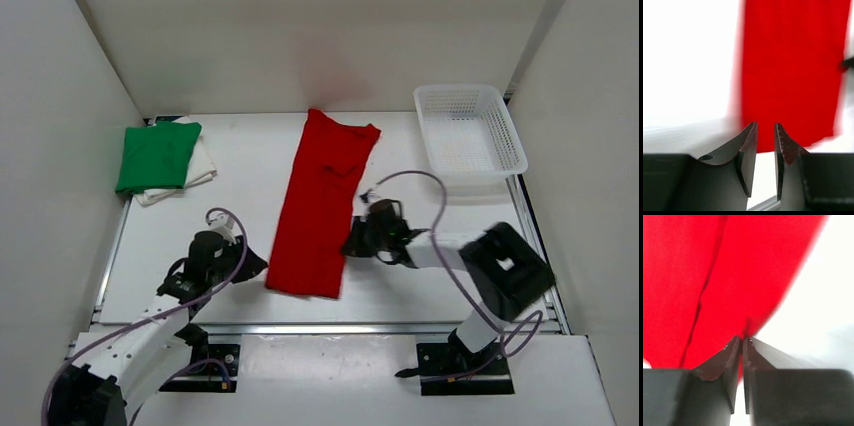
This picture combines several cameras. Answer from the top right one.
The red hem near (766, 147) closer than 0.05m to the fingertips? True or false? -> False
